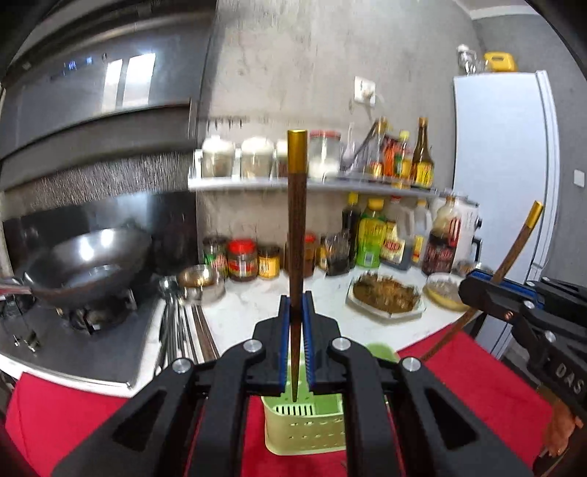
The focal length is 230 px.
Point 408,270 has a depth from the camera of 30 inches.
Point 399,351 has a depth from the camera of 15 inches.
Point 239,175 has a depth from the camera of 21 inches.
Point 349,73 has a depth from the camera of 23 inches.
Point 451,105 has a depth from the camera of 29 inches.
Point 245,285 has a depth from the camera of 24 inches.
